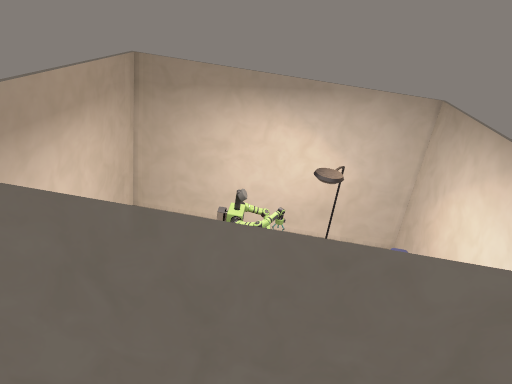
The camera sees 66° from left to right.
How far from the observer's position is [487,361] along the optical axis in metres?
1.721

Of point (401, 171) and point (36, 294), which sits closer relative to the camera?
point (36, 294)

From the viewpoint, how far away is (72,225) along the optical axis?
1645 mm

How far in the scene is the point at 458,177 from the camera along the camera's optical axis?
4698mm

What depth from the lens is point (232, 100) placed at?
5842 mm

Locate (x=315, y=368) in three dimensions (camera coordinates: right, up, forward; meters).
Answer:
(0.277, -0.822, 1.838)

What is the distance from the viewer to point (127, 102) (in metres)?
5.766

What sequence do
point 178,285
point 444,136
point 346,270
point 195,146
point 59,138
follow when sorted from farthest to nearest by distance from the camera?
point 195,146 → point 444,136 → point 59,138 → point 178,285 → point 346,270

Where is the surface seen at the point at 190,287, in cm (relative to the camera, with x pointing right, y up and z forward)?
(-28.5, -41.5, 171.7)

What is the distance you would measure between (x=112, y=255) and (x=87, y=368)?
73.0 centimetres

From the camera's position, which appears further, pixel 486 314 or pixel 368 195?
pixel 368 195

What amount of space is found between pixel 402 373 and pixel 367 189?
462.0cm

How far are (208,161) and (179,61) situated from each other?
1554 millimetres

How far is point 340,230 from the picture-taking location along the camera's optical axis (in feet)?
21.482

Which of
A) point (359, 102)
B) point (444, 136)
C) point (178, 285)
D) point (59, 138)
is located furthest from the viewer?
point (359, 102)

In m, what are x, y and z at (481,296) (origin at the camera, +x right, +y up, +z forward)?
(0.908, -0.421, 1.589)

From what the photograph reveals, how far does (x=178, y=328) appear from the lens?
1821 millimetres

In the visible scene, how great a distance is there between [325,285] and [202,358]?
2.366 ft

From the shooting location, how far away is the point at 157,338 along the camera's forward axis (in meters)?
1.860

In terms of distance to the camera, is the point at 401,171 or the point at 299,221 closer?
the point at 401,171

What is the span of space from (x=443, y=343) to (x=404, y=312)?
24.2cm

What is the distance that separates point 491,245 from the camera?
379.5cm

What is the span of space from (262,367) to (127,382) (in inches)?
27.97
